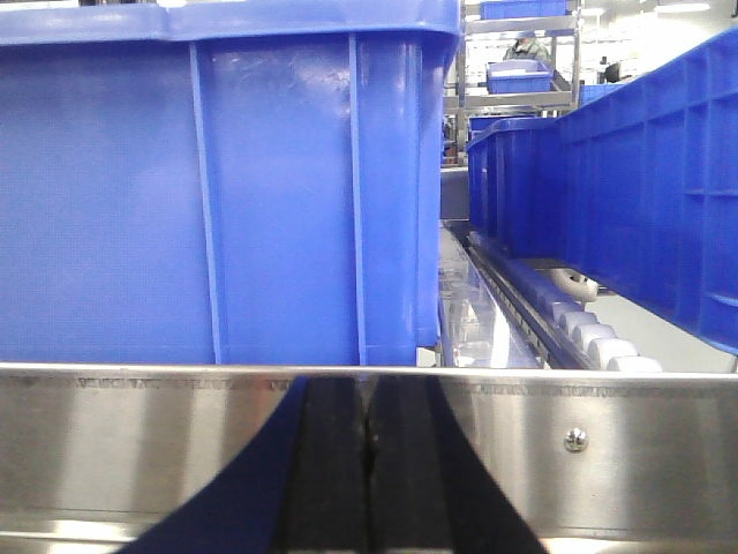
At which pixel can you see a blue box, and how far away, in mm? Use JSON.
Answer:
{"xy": [220, 185], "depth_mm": 243}

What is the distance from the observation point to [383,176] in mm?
246

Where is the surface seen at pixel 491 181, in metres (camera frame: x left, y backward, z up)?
(-0.168, -0.702, 0.086)

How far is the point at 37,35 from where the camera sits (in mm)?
234

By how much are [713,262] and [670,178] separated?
0.06 metres

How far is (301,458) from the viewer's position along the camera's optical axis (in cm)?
8.4

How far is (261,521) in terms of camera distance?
68 millimetres

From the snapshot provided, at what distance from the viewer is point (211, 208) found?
245mm

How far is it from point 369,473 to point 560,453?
0.19 metres

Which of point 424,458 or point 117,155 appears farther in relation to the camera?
point 117,155

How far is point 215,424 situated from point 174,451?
0.073 ft

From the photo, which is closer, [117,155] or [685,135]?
[117,155]

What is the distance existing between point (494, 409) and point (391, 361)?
0.05 meters

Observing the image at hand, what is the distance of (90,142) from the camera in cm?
24.3

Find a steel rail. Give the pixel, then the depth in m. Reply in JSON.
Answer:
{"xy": [600, 434], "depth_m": 0.236}

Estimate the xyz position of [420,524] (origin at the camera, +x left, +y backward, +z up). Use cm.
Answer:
(-0.8, -6.8, -3.2)

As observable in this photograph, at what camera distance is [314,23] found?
8.63 inches

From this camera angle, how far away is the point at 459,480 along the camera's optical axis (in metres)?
0.08

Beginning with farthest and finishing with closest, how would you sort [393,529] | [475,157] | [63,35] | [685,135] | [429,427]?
[475,157]
[685,135]
[63,35]
[429,427]
[393,529]
